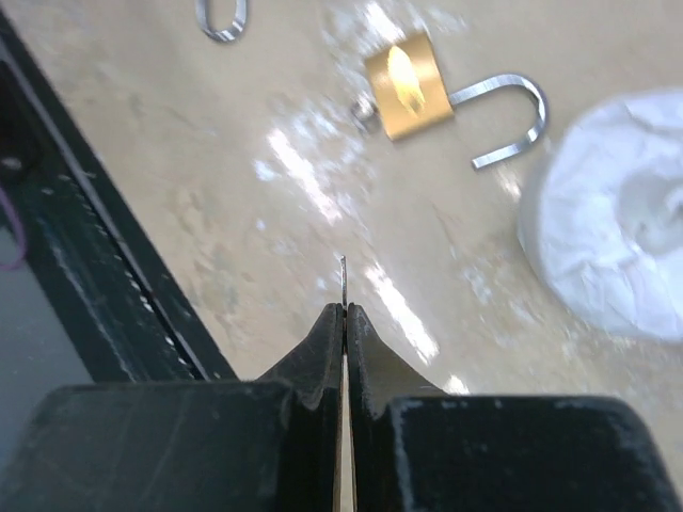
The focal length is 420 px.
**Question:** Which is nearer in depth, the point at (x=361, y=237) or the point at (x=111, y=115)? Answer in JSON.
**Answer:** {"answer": "point at (x=361, y=237)"}

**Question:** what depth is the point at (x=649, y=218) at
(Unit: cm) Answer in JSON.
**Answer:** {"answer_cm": 18.1}

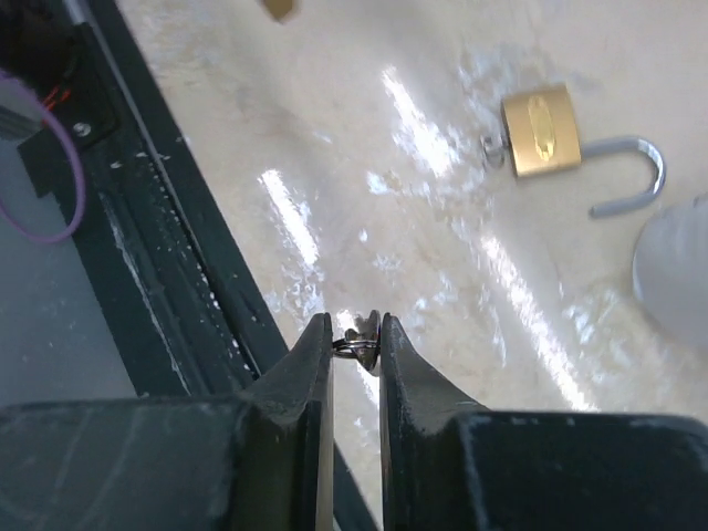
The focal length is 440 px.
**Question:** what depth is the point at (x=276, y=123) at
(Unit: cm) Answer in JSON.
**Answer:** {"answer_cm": 40.6}

